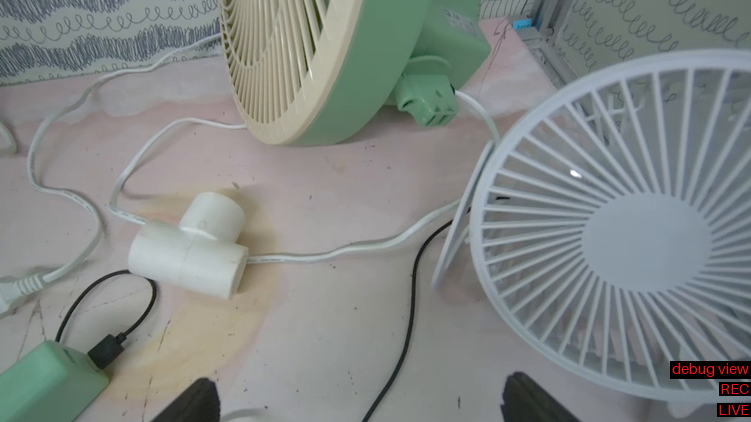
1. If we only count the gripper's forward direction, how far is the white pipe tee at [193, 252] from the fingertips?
About 9.7 cm.
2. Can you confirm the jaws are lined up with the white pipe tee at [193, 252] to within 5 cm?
no
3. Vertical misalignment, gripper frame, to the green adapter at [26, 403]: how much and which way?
Estimate: 5.6 cm down.
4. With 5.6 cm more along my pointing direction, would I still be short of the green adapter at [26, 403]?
no
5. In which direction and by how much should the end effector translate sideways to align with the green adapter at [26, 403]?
About 16.4 cm left, I think.
